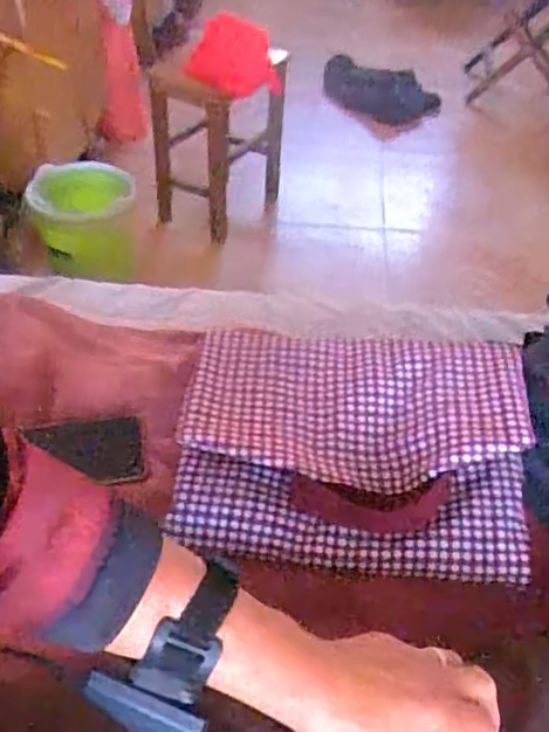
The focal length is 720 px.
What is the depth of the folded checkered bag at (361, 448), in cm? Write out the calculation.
Endpoints: (177, 425), (530, 445)
Real size ≈ 33.8 cm
Apparent size = √((530 − 177)² + (445 − 425)²) = 354 px
Distance from the camera = focal length × real size ÷ apparent size = 720 × 33.8 ÷ 354 = 68.7 cm
